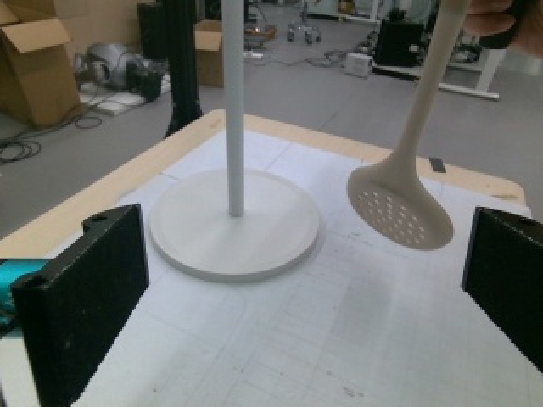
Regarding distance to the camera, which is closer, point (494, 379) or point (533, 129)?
point (494, 379)

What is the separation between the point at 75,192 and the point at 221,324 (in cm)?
144.5

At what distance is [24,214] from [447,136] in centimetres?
221.0

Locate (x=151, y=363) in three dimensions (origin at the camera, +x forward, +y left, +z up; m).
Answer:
(0.309, 0.101, -0.136)

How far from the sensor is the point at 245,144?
2.061 ft

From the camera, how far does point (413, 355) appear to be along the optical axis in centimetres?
32.9

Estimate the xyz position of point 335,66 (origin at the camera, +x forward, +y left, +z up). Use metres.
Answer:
(3.191, -0.549, 1.185)

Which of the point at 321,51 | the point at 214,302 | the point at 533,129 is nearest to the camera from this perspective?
the point at 214,302

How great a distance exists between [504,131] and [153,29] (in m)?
2.62

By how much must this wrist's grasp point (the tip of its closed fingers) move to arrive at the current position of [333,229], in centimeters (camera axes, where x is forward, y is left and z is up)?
(34.9, -6.9, -2.5)

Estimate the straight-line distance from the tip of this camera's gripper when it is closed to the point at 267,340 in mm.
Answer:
249

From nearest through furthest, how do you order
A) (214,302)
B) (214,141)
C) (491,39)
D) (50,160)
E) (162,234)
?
(491,39) → (214,302) → (162,234) → (214,141) → (50,160)

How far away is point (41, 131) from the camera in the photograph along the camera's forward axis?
1959 mm

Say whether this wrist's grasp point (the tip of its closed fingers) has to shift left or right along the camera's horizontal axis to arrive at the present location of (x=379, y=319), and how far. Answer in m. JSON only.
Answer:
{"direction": "right", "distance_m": 0.096}

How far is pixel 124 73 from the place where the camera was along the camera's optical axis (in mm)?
2310

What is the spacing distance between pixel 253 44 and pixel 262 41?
0.14m

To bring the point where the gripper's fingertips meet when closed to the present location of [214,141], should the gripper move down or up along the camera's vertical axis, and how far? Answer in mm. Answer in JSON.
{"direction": "up", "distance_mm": 114}

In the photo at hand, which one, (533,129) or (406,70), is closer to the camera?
(533,129)

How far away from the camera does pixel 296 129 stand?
0.73 metres

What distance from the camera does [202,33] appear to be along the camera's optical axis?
7.909 ft

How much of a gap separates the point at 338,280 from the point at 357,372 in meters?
0.10

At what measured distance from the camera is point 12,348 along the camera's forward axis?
313 mm

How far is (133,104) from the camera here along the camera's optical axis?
2241mm

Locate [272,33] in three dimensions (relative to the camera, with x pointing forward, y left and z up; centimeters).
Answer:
(372.0, -0.6, 172.8)

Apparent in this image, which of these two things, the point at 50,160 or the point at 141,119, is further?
the point at 141,119

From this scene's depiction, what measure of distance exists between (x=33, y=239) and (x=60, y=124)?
1.89 m

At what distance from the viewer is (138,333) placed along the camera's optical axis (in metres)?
0.33
